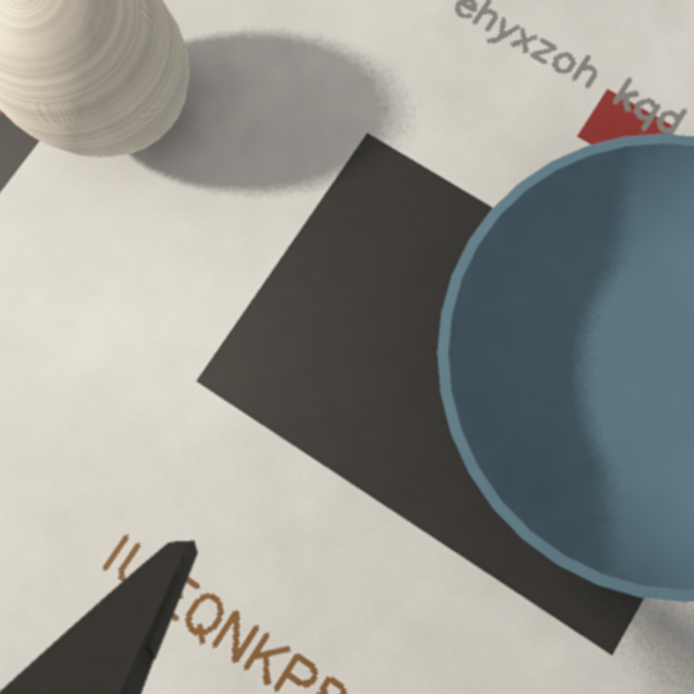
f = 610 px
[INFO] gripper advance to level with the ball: 89 millimetres.
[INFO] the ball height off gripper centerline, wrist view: 84 millimetres up.
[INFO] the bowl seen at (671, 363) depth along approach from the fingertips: 74 millimetres.
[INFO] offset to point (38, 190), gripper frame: 139 millimetres to the left, 43 millimetres up, 121 millimetres forward.
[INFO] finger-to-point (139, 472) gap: 119 millimetres.
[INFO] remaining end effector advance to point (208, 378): 79 millimetres.
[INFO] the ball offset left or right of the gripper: 97 millimetres to the left.
